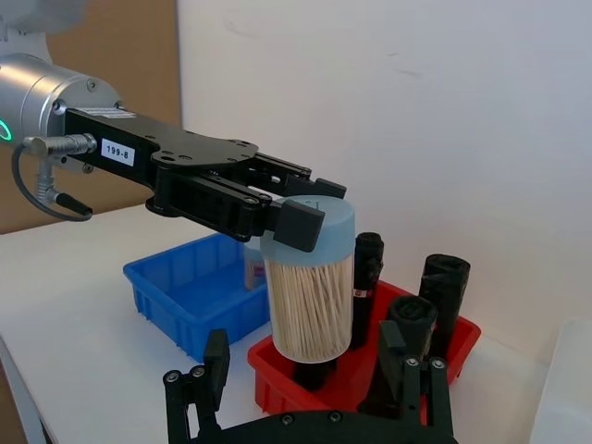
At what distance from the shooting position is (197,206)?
0.157 m

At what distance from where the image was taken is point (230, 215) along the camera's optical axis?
0.501 ft

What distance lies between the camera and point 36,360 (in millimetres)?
440

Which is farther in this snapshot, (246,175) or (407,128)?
(407,128)

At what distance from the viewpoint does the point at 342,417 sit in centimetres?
11.5

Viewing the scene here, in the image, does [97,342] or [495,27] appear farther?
[97,342]

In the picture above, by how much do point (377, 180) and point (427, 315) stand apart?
0.325 m

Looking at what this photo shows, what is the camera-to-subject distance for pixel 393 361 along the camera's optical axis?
146mm

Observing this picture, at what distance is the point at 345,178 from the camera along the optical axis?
64.1 cm

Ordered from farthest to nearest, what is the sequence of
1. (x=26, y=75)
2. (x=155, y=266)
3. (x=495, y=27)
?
1. (x=155, y=266)
2. (x=495, y=27)
3. (x=26, y=75)

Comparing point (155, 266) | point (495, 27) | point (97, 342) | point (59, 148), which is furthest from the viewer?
point (155, 266)

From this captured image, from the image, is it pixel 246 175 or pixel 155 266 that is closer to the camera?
pixel 246 175

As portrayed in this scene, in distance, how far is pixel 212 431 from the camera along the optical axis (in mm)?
118

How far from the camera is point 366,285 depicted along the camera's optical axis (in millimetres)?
450

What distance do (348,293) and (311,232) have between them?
0.169 ft

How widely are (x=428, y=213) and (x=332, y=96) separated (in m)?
0.251

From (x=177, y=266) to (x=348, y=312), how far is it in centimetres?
43.8

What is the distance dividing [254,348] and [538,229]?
0.381 m

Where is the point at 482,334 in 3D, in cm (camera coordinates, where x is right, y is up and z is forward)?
(28.5, -17.0, 54.8)

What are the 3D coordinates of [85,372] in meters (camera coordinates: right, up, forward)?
(-0.248, -0.178, 0.428)

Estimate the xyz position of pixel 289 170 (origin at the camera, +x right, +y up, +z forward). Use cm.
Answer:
(-0.3, 3.1, 22.1)

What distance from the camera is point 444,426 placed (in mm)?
126

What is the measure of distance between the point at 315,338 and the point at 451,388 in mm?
354
